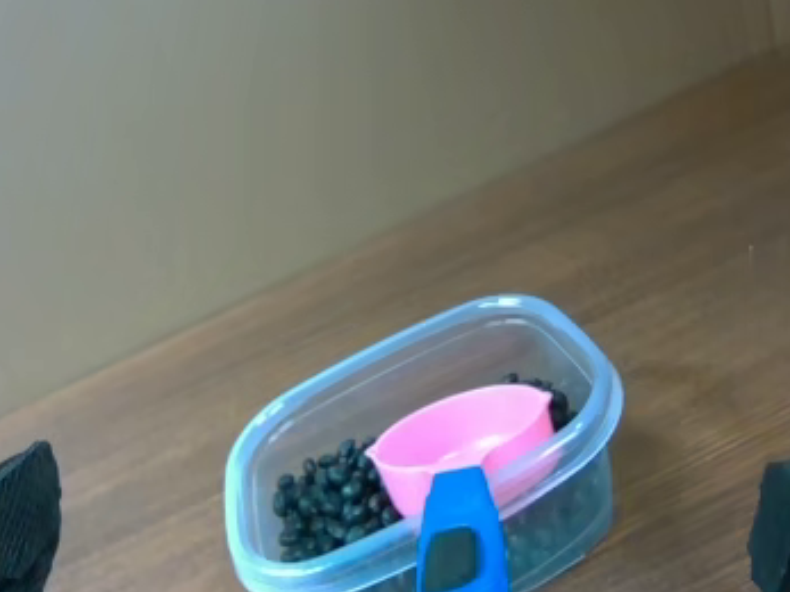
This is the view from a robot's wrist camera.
* **fingers to the pink scoop forward along the approach axis:** 16 centimeters
* **lateral correction for the pink scoop:** 3 centimeters to the right
